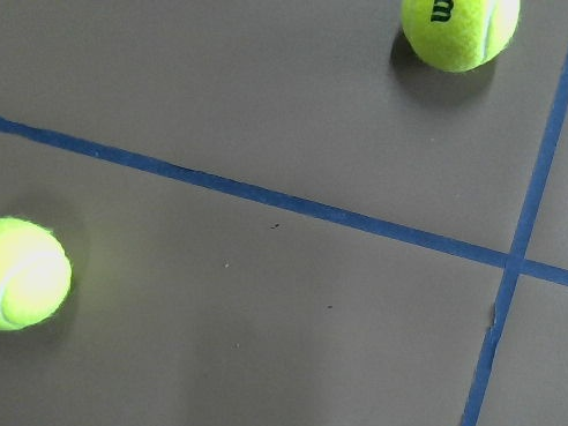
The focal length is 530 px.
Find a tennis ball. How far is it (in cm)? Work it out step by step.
Location: (25, 268)
Edge pixels: (25, 221), (25, 326)
Span in the image = 326 − 221 = 105 px
Actual span ≈ 6.3 cm
Distance = focal length × actual span / span in the image = 530 × 6.3 / 105 = 31.8 cm
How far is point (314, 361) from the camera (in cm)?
35.6
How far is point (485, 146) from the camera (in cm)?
35.0
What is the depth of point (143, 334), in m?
0.359
